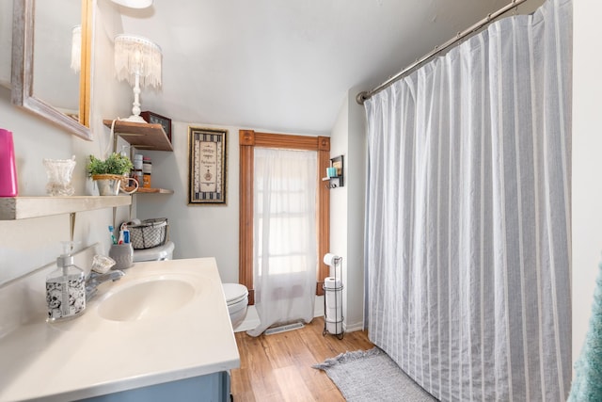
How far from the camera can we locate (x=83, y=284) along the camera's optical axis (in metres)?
0.77

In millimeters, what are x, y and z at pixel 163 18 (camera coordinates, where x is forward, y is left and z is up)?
(1476, 804, 1064)

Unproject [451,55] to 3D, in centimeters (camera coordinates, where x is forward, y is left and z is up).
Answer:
(135, -81, 78)

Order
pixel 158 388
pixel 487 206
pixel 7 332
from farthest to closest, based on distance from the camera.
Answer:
pixel 487 206
pixel 7 332
pixel 158 388

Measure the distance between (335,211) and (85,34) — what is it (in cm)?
202

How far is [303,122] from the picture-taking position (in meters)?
2.38

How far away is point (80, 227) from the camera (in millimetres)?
1014

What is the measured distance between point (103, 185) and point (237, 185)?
52.2 inches

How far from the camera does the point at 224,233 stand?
90.9 inches

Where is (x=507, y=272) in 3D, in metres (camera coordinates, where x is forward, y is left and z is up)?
(1.08, -0.88, -0.31)

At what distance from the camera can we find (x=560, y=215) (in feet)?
3.09

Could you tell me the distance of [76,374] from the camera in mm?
503

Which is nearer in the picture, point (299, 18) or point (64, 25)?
point (64, 25)

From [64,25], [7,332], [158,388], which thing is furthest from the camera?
[64,25]

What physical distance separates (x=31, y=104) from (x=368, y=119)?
76.8 inches

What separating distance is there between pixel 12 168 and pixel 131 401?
0.53 meters

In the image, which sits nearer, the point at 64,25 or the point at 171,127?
the point at 64,25

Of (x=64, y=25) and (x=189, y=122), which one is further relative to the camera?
(x=189, y=122)

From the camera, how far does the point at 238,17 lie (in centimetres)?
152

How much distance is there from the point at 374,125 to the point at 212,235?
1675mm

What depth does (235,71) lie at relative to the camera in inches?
72.7

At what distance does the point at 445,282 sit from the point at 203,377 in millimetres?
1320

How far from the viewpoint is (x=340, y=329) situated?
2.19 meters
